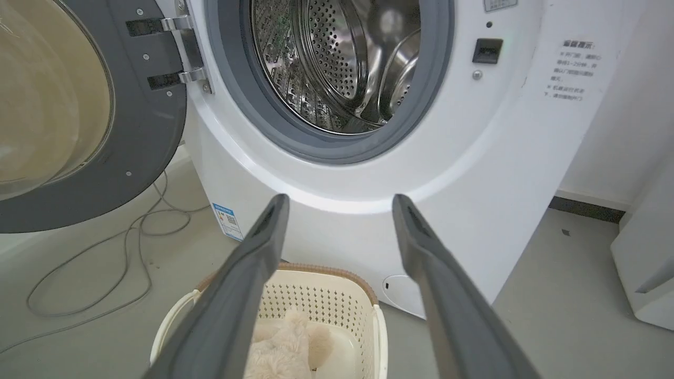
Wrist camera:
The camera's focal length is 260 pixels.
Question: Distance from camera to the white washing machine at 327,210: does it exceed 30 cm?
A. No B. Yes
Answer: B.

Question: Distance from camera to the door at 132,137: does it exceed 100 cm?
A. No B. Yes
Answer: A.

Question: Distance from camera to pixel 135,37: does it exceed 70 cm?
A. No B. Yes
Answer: A.

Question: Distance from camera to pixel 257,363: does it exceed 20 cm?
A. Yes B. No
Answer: A.

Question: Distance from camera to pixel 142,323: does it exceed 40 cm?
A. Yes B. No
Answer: A.

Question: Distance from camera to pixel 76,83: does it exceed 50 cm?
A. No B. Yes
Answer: A.

